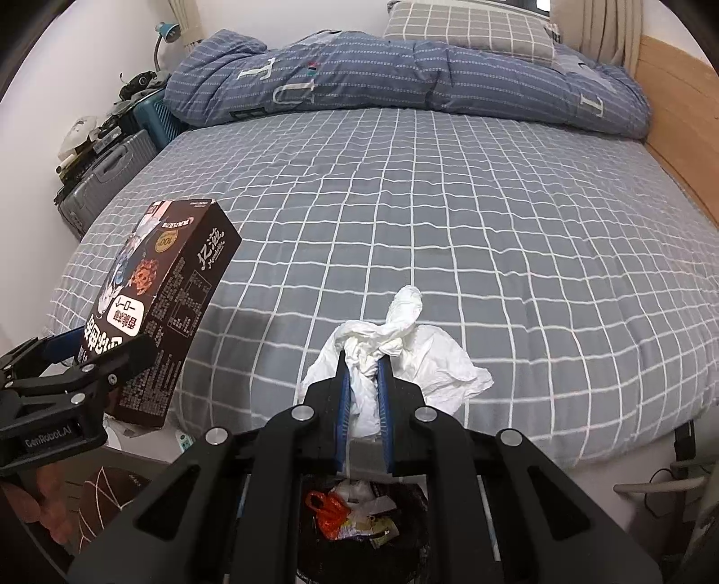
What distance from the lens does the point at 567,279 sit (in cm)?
28.0

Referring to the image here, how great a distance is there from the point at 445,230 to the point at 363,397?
28.4cm

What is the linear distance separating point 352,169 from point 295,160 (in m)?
0.142

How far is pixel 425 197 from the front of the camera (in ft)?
1.251

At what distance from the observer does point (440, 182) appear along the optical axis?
0.407m

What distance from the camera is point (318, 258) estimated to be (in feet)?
1.072

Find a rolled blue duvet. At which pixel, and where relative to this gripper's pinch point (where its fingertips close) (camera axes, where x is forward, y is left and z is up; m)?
(403,86), offset (0.478, -0.102, 0.610)

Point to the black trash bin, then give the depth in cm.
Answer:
(359, 516), 47.4 cm

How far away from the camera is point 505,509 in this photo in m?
0.044

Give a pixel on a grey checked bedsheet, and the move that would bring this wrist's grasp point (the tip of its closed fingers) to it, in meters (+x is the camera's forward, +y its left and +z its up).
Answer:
(450, 215), offset (0.224, -0.112, 0.141)

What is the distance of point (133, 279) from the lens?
13.0 cm

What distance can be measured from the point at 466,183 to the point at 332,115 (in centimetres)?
51.4

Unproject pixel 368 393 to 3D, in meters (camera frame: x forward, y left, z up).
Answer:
(0.099, -0.001, -0.038)

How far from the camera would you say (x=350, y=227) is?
1.162 ft

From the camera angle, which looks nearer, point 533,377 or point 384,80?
point 533,377

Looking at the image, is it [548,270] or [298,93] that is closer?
[548,270]

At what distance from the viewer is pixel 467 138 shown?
0.542 m

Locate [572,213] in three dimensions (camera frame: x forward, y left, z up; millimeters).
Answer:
(349, -337, 130)

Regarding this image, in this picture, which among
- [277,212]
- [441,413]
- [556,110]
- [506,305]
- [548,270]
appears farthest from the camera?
[556,110]

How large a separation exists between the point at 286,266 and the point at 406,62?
67.3 centimetres
